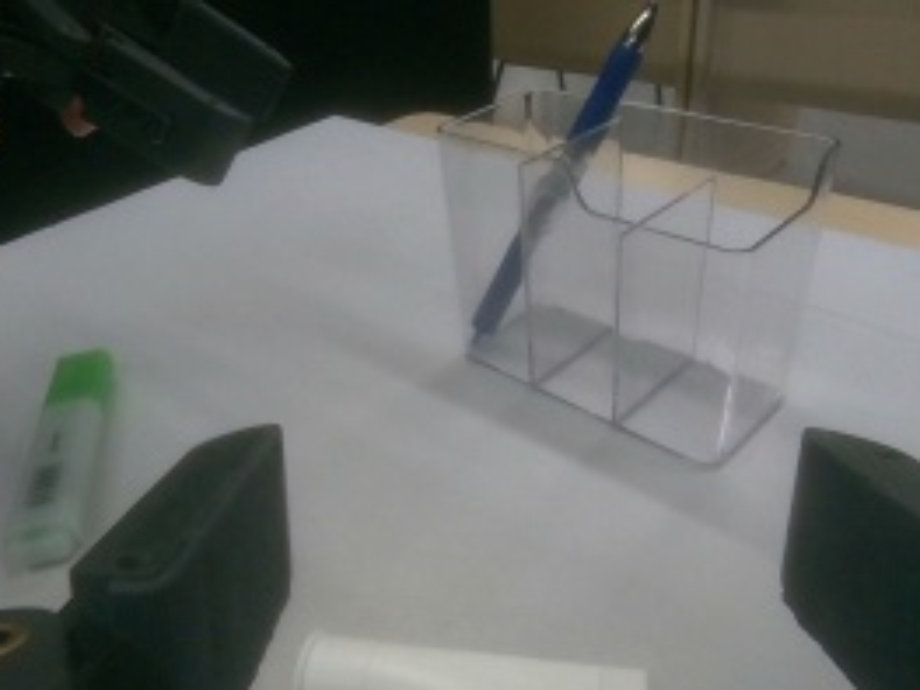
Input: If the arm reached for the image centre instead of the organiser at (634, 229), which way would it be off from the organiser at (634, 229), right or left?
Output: left
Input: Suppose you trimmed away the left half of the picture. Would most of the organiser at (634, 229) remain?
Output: yes
